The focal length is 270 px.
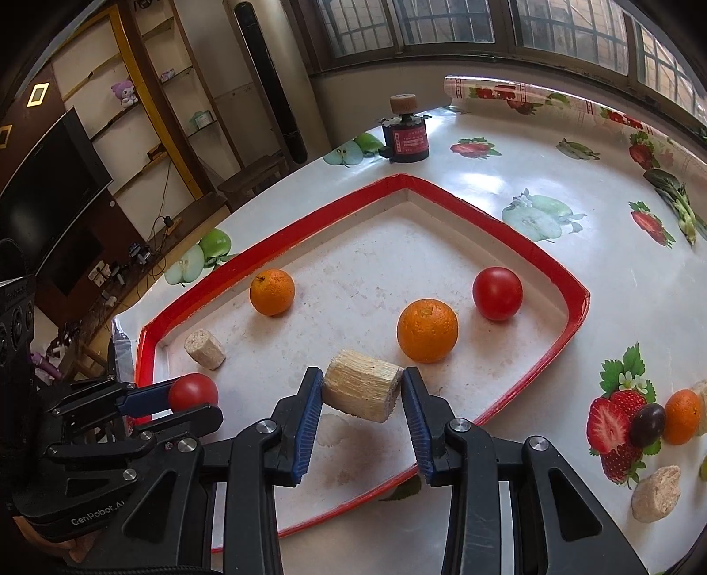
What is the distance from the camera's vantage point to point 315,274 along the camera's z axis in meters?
0.22

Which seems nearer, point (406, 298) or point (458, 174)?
point (406, 298)

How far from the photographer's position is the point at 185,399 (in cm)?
12.7

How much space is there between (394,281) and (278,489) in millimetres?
158

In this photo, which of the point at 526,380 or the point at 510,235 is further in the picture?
the point at 510,235

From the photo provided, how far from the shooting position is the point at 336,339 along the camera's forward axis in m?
0.18

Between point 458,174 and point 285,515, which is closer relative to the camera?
point 285,515

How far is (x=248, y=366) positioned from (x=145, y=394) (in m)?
0.08

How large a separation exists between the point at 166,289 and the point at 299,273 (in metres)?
0.18

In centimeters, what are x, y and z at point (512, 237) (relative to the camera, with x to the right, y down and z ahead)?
(10.6, -4.7, 16.6)

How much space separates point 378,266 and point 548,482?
0.601 ft

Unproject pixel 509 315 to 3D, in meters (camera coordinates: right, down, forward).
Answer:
(0.088, 0.006, 0.144)

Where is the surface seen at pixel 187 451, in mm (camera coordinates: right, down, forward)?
(-52, 44, 60)

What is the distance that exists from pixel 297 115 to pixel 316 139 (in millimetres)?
253

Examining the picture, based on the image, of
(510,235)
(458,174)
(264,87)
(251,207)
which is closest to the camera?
(510,235)

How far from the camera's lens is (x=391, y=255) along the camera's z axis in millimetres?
213

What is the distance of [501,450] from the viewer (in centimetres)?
6.8

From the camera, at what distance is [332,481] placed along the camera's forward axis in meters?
0.12

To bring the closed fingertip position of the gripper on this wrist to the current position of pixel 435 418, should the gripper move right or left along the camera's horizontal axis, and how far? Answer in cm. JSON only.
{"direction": "right", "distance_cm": 2.4}

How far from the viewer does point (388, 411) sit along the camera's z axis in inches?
4.48

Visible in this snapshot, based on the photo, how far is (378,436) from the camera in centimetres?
13.1

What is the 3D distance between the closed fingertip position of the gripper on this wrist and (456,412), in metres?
0.05

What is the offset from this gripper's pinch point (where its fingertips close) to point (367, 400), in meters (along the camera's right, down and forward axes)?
(0.002, 0.003, -0.021)

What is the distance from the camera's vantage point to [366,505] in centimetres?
11.4

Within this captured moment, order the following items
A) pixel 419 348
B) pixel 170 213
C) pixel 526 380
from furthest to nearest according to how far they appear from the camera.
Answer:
pixel 170 213 > pixel 419 348 > pixel 526 380

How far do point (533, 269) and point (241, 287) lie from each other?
0.781 feet

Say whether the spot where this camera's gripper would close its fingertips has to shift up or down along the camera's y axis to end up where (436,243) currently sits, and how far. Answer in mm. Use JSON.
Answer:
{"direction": "up", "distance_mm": 86}
